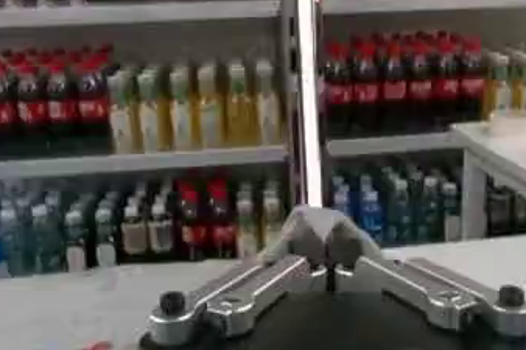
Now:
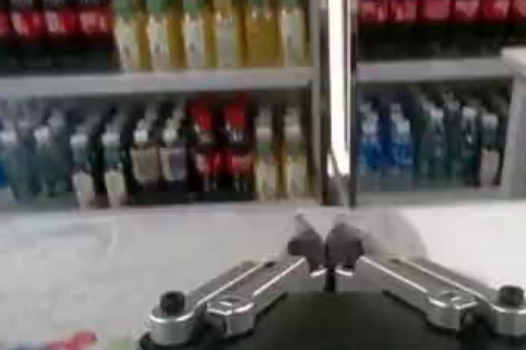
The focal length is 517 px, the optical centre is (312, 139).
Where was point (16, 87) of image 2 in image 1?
[17, 169]
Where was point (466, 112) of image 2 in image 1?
[427, 181]
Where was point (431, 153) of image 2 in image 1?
[398, 218]
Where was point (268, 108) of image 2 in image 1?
[248, 182]
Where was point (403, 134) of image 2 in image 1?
[372, 202]
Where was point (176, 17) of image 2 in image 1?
[165, 103]
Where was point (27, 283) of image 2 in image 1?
[55, 313]
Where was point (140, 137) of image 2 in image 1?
[131, 212]
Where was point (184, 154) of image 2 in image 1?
[171, 226]
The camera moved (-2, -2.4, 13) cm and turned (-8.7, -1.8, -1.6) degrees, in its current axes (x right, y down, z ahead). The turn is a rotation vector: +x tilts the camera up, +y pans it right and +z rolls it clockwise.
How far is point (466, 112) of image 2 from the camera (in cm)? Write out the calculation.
Match in image 1: (427, 181)
Lens distortion: small
Corrected for the turn = (427, 181) rotated by (8.7, 1.8, 1.6) degrees = (444, 106)
Disparity in x = 444 - 466 = -22 px
Pixels from centre = 444 - 312 = 132 px
Depth = (focal length · move right - pixels from centre · move ahead) / disparity = (517 · (-2) - 132 · 13) / (-22) = (-1034 - 1716) / (-22) = -2750 / (-22) = 125.0 cm
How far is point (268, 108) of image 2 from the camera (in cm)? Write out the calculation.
Match in image 1: (248, 182)
Lens distortion: small
Corrected for the turn = (248, 182) rotated by (8.7, 1.8, 1.6) degrees = (264, 102)
Disparity in y = 102 - 108 = -6 px, too small to triangulate
Depth ≈ 135.9 cm
